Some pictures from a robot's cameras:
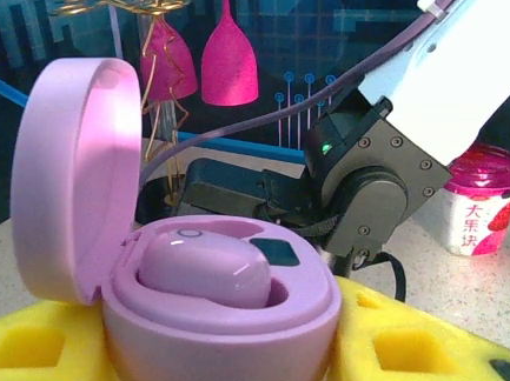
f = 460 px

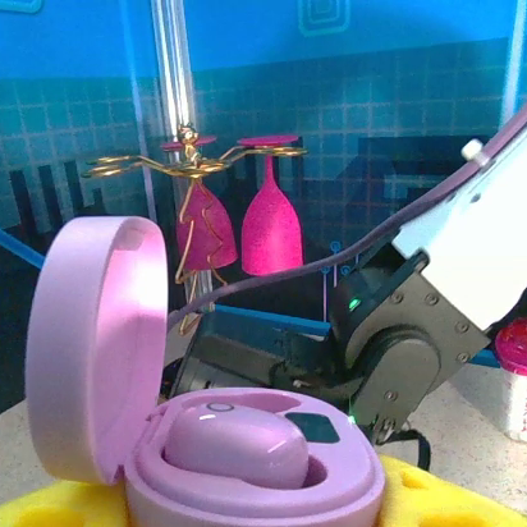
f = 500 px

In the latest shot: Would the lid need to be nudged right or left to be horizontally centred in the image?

right

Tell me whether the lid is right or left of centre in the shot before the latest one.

left

